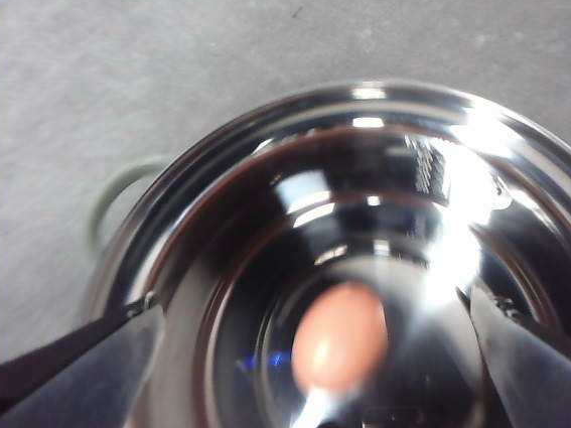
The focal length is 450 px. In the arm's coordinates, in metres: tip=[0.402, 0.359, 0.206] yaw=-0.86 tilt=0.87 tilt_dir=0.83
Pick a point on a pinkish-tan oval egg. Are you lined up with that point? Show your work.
Pinkish-tan oval egg: at (339, 336)
Going straight down, the gripper lands at: (348, 368)
Offset right in the image ≈ -0.004 m
Offset up in the image ≈ 0.014 m
Image right, in the arm's axes = (cos(yaw), sin(yaw)) = (cos(-0.86), sin(-0.86)) = (0.652, -0.758)
Image up, in the arm's axes = (-sin(yaw), cos(yaw)) = (0.758, 0.652)
Move = offset right * image right + offset up * image up = -0.004 * (0.652, -0.758) + 0.014 * (0.758, 0.652) = (0.008, 0.012) m
New position = tip + move = (0.402, 0.359) + (0.008, 0.012) = (0.410, 0.371) m
Distance to move = sqrt(0.008^2 + 0.012^2) = 0.014 m
Lined up (within 0.02 m)? 0.014 < 0.02, so yes
